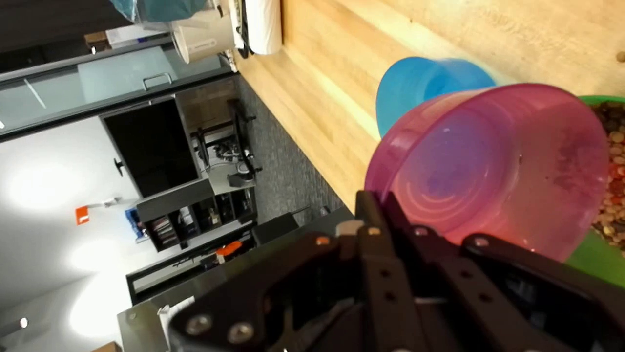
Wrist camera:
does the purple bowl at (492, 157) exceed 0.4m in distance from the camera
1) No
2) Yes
1
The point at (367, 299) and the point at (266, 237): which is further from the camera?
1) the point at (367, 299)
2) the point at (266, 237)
2
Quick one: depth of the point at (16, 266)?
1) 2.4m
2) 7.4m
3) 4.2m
3
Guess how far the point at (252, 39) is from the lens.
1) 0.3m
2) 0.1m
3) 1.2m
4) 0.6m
4
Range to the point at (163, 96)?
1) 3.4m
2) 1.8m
1
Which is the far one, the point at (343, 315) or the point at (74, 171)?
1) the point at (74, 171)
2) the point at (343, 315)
1
